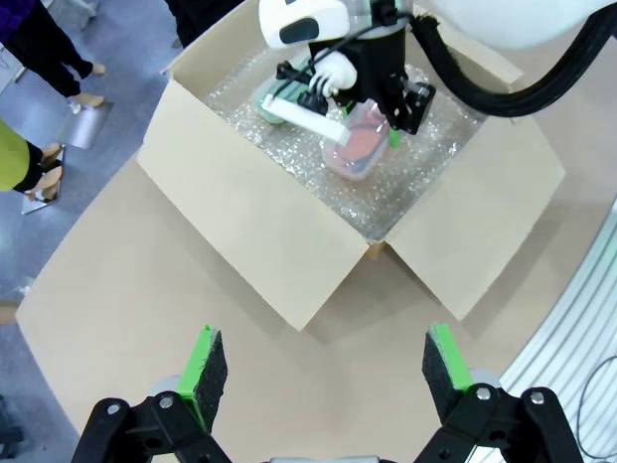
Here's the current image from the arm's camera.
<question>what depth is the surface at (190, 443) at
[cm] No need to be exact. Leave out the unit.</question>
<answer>7</answer>
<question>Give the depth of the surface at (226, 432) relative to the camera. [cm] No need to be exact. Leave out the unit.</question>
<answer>40</answer>
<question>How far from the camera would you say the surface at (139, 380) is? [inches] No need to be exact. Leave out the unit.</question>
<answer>17</answer>
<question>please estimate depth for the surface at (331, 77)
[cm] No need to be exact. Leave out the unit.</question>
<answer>28</answer>
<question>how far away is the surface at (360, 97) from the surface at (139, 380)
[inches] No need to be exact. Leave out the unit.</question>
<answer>18</answer>
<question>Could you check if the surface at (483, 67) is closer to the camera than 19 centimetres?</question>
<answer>No.</answer>
